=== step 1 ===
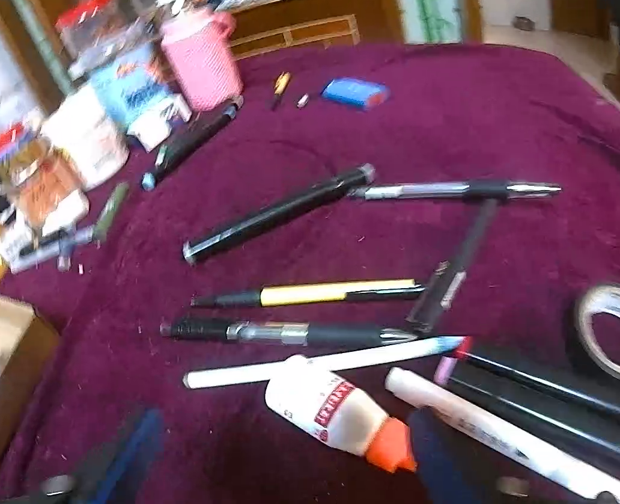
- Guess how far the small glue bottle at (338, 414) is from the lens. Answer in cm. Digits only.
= 14.0
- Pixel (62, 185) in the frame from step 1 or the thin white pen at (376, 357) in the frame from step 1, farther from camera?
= pixel (62, 185) in the frame from step 1
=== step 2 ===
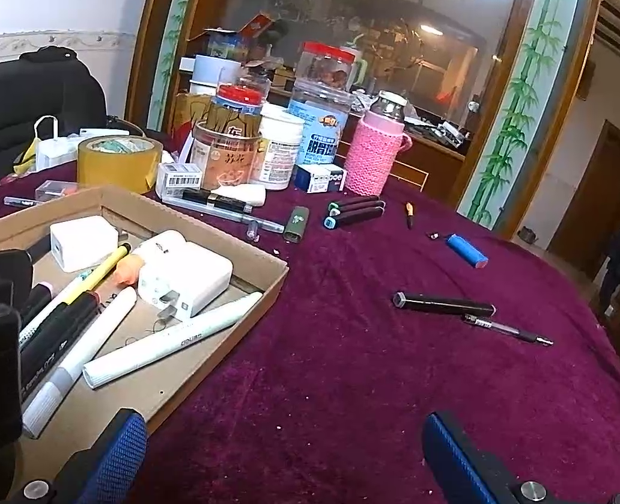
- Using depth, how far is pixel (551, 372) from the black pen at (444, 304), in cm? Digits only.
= 16.0
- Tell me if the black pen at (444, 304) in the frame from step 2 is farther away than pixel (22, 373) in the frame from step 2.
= yes
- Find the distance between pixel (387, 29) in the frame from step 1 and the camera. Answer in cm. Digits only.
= 101.1
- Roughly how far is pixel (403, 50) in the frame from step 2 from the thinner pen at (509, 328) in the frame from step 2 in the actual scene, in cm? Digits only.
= 129.6
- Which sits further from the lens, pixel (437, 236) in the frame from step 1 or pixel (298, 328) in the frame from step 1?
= pixel (437, 236) in the frame from step 1
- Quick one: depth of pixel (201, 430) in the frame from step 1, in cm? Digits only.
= 16.9
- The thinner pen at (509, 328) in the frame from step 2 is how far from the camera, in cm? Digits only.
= 38.3
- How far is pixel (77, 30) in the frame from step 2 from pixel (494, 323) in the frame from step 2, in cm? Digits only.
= 187.9
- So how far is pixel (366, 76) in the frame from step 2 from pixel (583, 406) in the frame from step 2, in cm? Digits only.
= 139.9
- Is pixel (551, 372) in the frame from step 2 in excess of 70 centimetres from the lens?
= no
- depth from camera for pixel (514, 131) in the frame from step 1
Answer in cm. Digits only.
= 30.7
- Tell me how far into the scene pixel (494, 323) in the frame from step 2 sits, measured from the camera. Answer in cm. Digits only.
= 38.2
